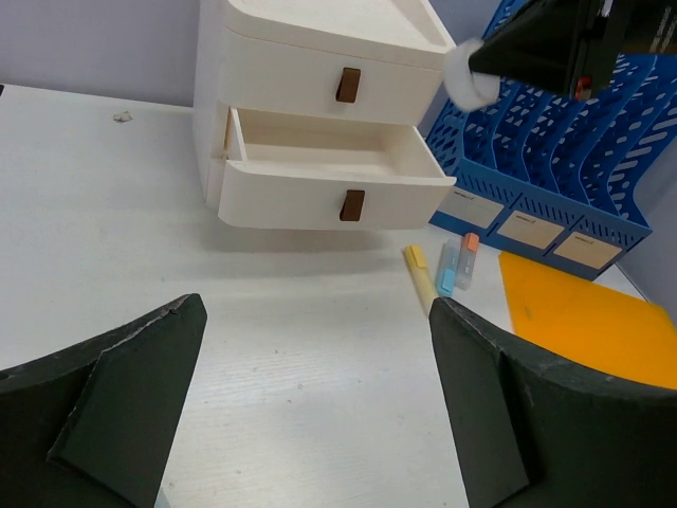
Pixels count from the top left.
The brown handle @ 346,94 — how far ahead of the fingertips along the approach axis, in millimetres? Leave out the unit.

353

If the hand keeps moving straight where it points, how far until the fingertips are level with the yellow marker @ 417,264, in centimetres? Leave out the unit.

27.9

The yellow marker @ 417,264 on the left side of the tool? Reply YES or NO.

NO

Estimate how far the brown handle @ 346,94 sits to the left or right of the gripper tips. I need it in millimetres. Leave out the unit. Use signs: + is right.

20

